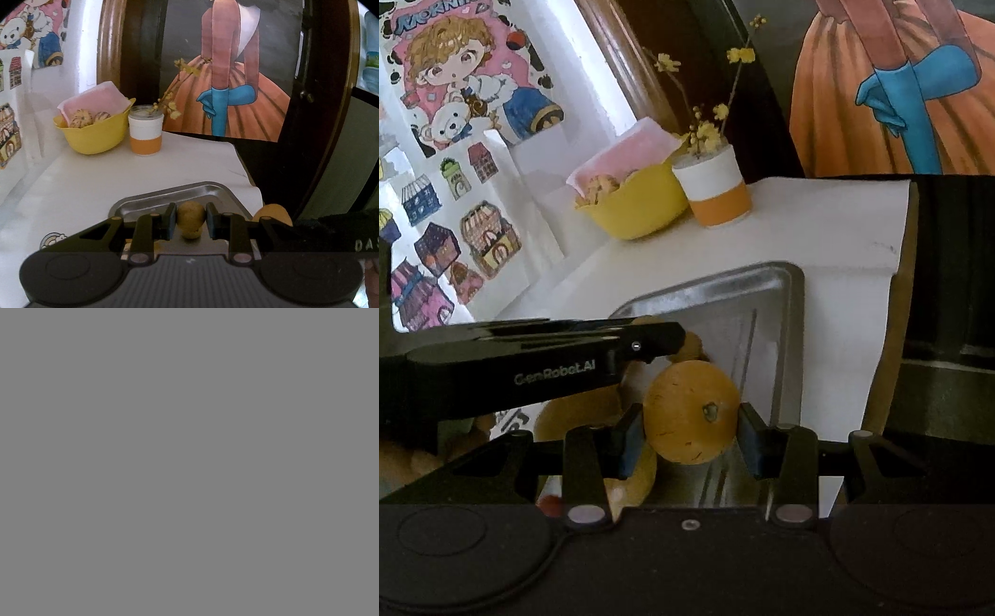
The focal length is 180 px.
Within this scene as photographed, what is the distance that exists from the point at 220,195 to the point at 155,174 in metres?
0.14

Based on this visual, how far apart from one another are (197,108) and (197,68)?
171mm

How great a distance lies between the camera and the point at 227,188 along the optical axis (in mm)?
303

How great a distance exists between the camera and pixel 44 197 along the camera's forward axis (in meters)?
0.24

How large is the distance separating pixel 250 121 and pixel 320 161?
379 mm

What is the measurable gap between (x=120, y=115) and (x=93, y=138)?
0.08m

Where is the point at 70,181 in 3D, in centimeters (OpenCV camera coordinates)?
(-24.7, 3.6, 29.6)

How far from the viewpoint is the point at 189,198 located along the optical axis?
0.30m

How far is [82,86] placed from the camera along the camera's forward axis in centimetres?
43.3

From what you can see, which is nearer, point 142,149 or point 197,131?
point 142,149

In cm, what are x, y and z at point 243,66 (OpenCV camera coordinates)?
(21.7, -40.5, 61.8)

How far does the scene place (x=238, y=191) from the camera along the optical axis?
0.32 metres

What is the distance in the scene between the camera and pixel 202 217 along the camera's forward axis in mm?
138

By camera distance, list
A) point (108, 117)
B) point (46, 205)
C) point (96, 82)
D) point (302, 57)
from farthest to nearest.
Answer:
point (302, 57) → point (96, 82) → point (108, 117) → point (46, 205)

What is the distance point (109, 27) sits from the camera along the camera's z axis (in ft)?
1.11

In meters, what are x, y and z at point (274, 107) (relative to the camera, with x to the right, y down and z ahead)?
(0.389, -0.262, 0.719)

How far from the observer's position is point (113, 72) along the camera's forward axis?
0.42m

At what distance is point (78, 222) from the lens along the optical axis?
22.4 centimetres

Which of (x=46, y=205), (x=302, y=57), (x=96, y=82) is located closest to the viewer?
(x=46, y=205)

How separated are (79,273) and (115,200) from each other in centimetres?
25.4

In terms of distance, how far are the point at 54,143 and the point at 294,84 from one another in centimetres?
94.2

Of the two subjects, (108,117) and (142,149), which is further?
(142,149)

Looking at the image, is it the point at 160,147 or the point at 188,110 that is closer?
the point at 160,147
